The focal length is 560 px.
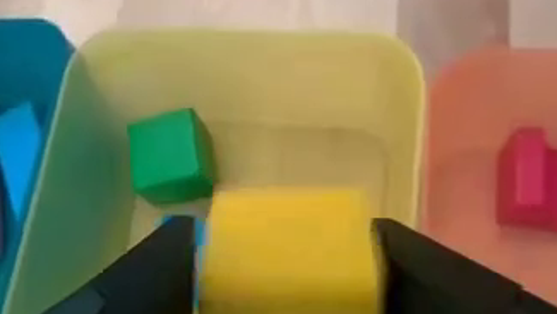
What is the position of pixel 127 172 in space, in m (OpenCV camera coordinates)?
(-0.068, 0.007, 0.243)

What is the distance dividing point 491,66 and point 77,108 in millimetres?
144

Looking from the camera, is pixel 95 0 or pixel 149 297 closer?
pixel 149 297

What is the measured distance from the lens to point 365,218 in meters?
0.100

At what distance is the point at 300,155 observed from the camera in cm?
24.5

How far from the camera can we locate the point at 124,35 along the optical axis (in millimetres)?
202

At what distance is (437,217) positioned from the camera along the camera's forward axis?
0.746ft

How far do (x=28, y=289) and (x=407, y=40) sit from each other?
0.619 feet

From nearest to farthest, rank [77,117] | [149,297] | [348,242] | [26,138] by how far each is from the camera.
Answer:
[149,297] → [348,242] → [77,117] → [26,138]

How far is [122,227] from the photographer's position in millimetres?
239

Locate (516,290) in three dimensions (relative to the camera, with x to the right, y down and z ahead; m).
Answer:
(0.032, 0.018, 0.079)

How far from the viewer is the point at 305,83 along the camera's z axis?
0.217 metres

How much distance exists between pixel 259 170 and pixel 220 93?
39 mm

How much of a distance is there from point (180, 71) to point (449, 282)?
0.525ft

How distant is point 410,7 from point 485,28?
34 mm

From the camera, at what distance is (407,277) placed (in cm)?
8.9

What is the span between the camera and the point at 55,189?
0.630ft

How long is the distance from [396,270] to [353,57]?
11.8 centimetres

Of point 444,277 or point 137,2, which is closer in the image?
point 444,277

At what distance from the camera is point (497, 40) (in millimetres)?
251

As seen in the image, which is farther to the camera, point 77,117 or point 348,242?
point 77,117

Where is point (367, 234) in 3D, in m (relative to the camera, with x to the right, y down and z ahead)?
(0.015, 0.013, 0.097)

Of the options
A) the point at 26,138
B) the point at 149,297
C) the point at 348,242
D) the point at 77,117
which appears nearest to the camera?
the point at 149,297
